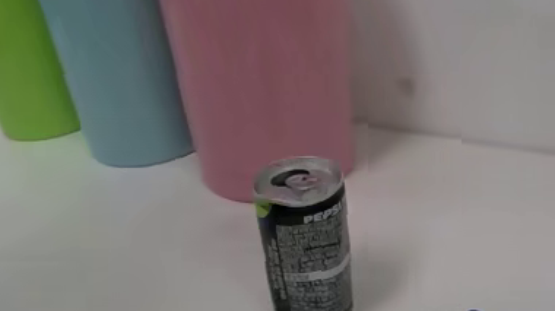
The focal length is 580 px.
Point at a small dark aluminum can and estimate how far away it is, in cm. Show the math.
Location: (305, 248)
Opposite edges: (263, 251), (349, 243)
Size in pixels = sqrt((349 - 263)^2 + (251 - 243)^2) = 86 px
Physical size ≈ 5.0 cm
Depth = focal length * physical size / size in pixels = 580 * 5.0 / 86 = 33.7 cm
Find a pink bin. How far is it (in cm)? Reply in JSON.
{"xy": [263, 43], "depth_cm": 43.0}
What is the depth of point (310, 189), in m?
0.321
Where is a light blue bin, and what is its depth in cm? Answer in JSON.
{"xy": [116, 40], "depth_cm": 53.1}
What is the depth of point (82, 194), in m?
0.562
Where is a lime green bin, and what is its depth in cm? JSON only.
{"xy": [8, 48], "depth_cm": 64.0}
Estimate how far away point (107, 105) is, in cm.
56.9
